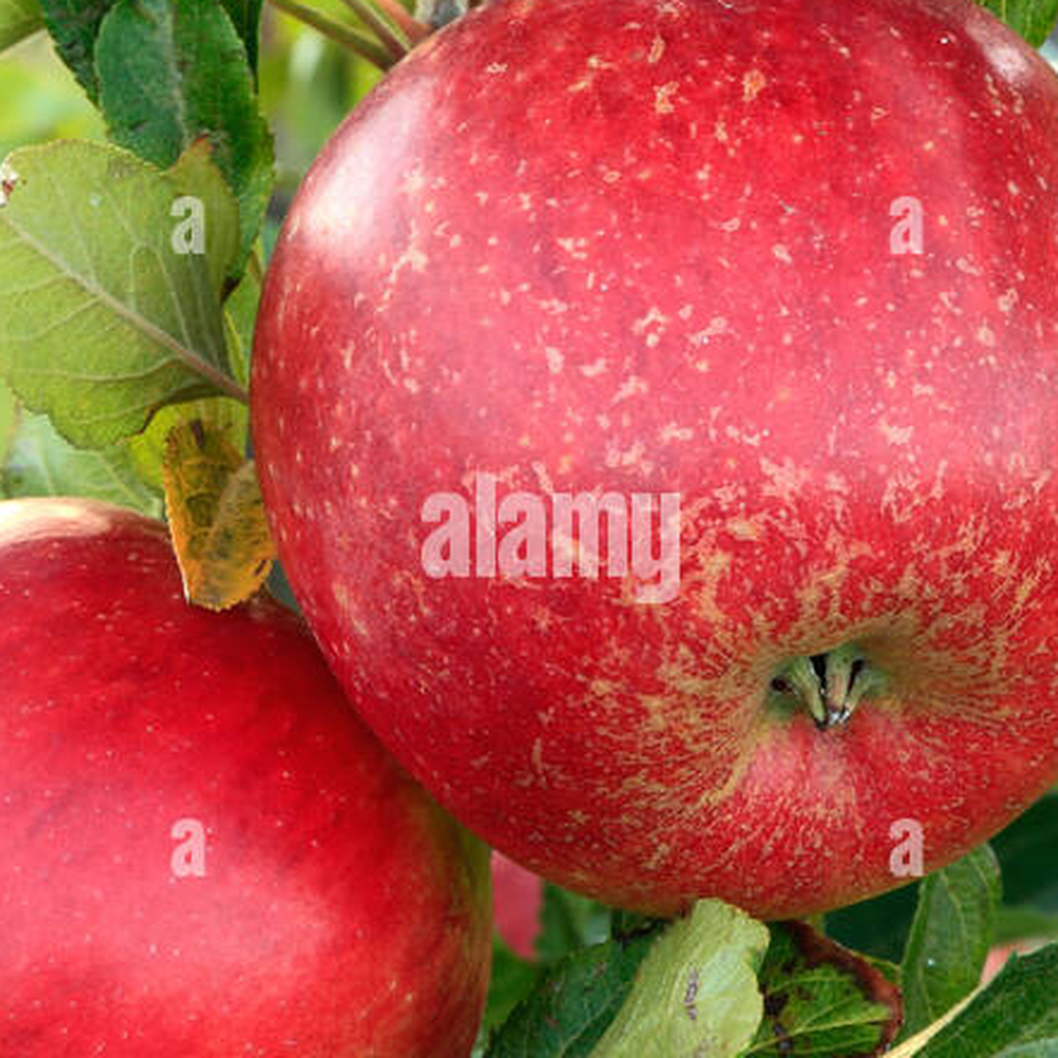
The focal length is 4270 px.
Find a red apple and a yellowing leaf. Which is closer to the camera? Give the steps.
Red apple: at (719, 427), depth: about 33.1 cm
Yellowing leaf: at (211, 511), depth: about 37.4 cm
Comparison: 33.1 < 37.4
Closer to the camera: red apple
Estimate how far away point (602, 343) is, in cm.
33.4
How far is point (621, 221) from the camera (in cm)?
33.7
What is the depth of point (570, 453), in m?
0.334
